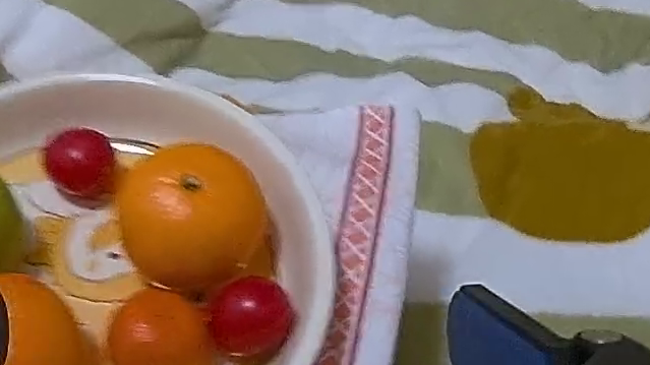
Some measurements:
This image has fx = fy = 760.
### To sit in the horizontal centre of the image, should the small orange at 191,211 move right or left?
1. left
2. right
2.

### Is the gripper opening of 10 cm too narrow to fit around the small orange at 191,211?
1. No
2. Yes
1.

